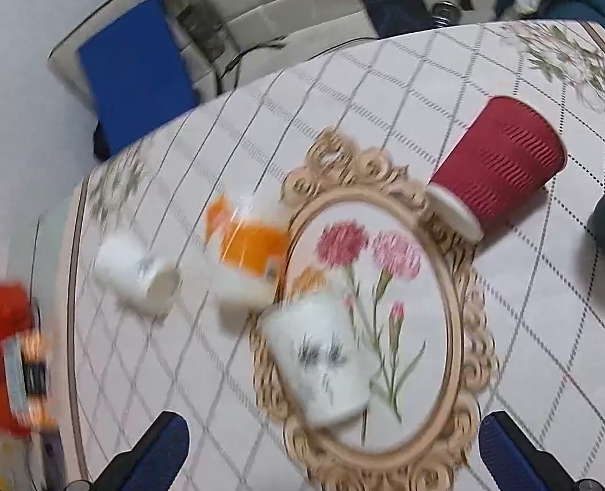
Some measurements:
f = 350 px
> Camera-to-spot at (128,319) range? No need to be exact. Say it as you would aloud.
thirty-eight centimetres
> What distance separates the small white cup at pixel (135,277) from the camera? No need to be exact. Say it as you would aloud.
thirty-two centimetres
> depth check: the spot at (210,312) beyond the red ribbed paper cup at pixel (497,165)? Yes or no?
yes
> i need the depth for the white paper cup at pixel (316,363)
No need to be exact. Say it as you would aloud.
twenty-three centimetres
